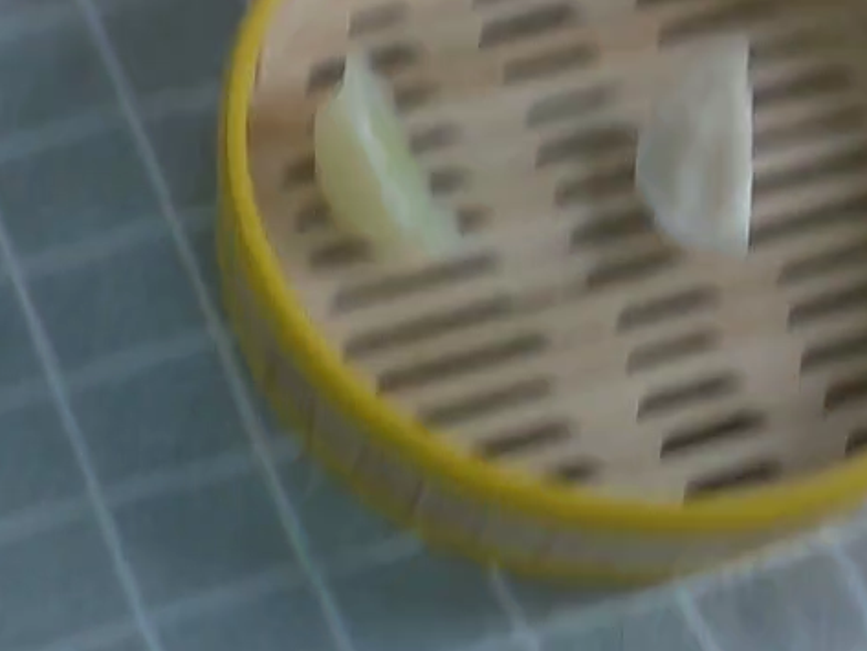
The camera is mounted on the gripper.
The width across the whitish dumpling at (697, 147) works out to 0.03m.
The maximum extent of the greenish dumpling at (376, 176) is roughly 0.05m.
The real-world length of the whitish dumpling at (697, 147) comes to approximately 0.05m.
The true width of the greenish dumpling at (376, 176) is 0.03m.
